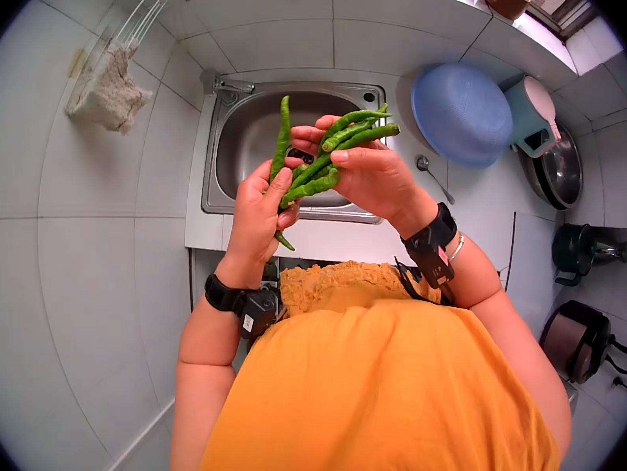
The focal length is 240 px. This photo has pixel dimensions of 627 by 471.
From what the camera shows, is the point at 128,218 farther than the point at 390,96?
No

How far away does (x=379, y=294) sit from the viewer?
0.351 metres

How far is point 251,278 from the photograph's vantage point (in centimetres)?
27.3

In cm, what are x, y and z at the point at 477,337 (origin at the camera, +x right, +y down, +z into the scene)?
(16.9, 10.2, 18.7)

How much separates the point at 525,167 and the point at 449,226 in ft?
2.045

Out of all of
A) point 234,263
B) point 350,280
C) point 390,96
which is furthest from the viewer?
point 390,96

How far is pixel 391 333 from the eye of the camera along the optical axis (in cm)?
21.0

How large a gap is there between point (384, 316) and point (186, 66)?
720 millimetres

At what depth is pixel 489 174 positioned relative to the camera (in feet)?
1.829

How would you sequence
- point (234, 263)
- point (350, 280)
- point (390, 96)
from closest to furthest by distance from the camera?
1. point (234, 263)
2. point (350, 280)
3. point (390, 96)

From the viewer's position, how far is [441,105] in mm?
407

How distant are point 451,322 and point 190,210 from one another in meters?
0.668

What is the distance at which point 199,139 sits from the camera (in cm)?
61.0

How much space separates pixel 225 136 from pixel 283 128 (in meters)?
0.522

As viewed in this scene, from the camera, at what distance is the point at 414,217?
250 mm

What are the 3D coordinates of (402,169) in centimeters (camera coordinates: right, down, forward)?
(8.7, -6.4, 21.8)

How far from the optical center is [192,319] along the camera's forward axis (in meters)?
0.274

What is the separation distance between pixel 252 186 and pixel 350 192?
4.36 inches

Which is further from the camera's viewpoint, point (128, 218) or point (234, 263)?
point (128, 218)

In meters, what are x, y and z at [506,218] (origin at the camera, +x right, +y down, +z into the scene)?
(0.586, -0.057, 0.554)

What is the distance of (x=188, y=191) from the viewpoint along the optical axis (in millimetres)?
620

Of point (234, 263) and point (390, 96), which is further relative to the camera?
point (390, 96)

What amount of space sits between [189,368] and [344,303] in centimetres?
24.1
